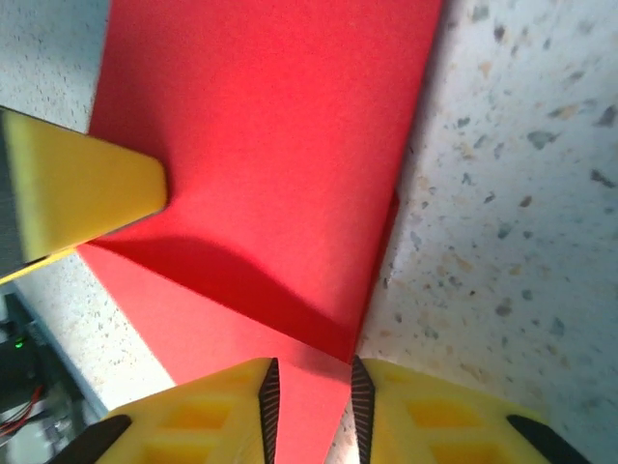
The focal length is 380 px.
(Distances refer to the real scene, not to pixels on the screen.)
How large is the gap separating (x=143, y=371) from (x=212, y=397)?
0.564 ft

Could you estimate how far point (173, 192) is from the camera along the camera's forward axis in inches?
4.71

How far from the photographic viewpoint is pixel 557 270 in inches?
2.80

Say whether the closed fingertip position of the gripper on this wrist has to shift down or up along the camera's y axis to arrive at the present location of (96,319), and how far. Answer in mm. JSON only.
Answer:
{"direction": "down", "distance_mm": 22}

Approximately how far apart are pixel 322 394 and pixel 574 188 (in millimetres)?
86

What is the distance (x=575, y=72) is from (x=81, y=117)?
226mm

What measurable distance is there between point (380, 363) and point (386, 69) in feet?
0.21

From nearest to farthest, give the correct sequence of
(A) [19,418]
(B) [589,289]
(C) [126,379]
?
(B) [589,289] → (C) [126,379] → (A) [19,418]

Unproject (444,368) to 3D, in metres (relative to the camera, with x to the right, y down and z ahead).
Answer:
(0.032, 0.032, 0.090)

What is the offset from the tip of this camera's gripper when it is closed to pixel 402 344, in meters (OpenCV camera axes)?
(0.022, -0.007, 0.004)

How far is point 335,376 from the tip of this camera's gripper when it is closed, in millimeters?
18

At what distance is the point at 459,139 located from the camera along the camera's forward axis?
7.8 centimetres

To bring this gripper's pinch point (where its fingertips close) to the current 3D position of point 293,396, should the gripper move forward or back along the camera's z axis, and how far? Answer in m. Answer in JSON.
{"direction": "forward", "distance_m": 0.027}

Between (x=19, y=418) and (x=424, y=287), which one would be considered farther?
(x=19, y=418)

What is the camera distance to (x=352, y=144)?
0.296 feet

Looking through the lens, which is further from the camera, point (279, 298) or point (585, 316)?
point (279, 298)

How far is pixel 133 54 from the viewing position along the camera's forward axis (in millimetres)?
118

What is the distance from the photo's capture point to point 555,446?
0.05 meters

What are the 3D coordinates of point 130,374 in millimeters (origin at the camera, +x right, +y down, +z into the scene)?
(-110, 85, 229)

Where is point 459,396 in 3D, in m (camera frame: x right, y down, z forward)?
(0.027, 0.029, 0.069)

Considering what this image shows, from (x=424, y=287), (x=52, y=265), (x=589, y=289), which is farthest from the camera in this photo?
(x=52, y=265)

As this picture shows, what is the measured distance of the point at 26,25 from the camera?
23.6 cm

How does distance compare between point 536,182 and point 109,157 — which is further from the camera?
point 109,157

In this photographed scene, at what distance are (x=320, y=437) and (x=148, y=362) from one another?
127 mm

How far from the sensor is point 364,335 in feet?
0.34

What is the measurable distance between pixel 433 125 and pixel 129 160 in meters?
0.08

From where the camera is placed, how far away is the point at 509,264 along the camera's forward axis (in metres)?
0.08
